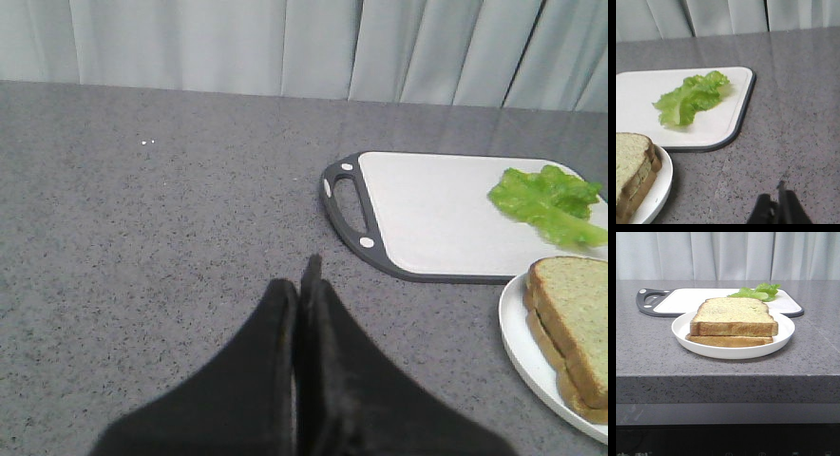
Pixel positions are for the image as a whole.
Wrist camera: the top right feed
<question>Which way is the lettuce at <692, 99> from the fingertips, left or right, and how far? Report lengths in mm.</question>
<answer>Left: 139 millimeters.</answer>
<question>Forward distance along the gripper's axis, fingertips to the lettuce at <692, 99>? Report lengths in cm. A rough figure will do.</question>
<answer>40 centimeters.</answer>
